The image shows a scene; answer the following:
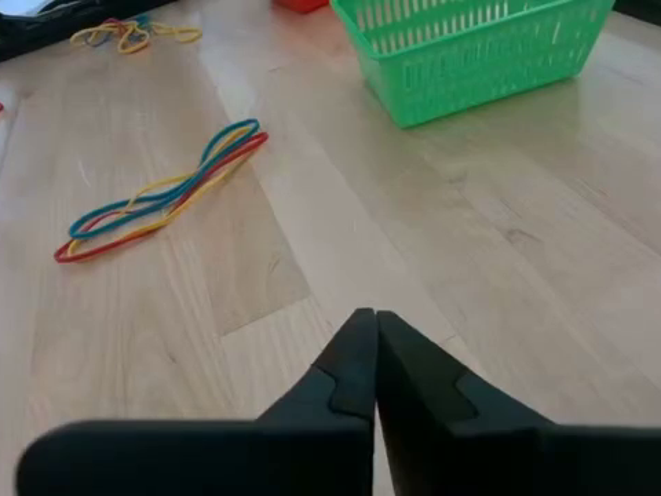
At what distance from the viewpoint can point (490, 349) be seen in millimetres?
177

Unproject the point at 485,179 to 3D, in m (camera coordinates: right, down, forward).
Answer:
(0.085, -0.037, 0.243)

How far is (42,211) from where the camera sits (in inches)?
12.38

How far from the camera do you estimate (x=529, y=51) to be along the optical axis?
26.0 cm

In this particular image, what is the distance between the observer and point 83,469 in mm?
35

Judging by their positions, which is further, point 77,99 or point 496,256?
point 77,99

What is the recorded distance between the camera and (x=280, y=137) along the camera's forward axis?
12.45 inches

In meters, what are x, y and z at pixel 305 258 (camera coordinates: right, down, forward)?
(-0.013, 0.005, 0.231)

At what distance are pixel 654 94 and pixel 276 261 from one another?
0.25 meters

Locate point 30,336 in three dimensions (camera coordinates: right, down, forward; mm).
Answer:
(-157, 46, 234)

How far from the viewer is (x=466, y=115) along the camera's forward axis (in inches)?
11.31

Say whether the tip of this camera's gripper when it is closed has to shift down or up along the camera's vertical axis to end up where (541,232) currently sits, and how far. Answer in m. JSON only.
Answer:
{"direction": "up", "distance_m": 0.027}

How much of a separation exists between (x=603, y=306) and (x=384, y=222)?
10.8cm

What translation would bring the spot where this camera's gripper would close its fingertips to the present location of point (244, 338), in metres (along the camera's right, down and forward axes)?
(-0.052, 0.022, 0.096)

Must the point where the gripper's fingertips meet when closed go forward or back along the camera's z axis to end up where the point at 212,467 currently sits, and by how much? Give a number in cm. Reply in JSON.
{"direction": "back", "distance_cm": 7.4}

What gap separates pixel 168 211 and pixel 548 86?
0.850ft

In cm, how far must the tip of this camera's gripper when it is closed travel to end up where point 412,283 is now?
10.1

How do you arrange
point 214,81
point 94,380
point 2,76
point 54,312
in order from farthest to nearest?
1. point 2,76
2. point 214,81
3. point 54,312
4. point 94,380

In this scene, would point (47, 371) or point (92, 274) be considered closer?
point (47, 371)

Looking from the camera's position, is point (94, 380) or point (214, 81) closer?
point (94, 380)

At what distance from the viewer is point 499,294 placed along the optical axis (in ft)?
0.63

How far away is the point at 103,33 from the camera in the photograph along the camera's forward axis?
565 millimetres

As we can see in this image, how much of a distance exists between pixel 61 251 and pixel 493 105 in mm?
289

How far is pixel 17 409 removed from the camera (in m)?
0.20

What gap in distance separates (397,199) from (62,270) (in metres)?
0.20

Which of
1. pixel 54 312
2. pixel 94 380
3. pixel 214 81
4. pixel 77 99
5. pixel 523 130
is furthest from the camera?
pixel 77 99

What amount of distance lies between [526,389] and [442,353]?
0.10m
